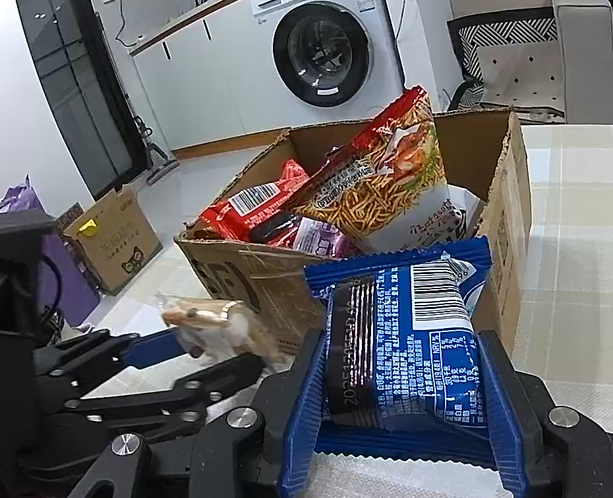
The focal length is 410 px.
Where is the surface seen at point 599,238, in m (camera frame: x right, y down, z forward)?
(0.221, -0.008, 0.250)

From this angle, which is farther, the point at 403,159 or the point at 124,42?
the point at 124,42

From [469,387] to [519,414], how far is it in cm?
2.2

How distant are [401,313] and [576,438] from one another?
6.2 cm

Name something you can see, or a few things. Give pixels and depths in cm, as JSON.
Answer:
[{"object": "blue foil snack packet", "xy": [406, 333], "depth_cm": 10.7}]

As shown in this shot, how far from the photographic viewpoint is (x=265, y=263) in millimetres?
212

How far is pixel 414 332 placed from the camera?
107mm

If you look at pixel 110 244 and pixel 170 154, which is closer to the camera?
pixel 110 244

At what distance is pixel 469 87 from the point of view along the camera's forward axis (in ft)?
6.019

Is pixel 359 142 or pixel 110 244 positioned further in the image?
pixel 110 244

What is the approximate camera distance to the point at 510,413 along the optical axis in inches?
2.75

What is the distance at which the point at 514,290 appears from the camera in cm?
20.4

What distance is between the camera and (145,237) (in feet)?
5.204

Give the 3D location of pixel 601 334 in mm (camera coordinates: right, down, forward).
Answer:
(173, 54, 191)

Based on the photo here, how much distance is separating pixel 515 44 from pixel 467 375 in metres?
2.056

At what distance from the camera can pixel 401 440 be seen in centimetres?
9.6

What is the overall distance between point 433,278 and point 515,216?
11.9 centimetres

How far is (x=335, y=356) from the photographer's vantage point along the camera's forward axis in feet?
0.351
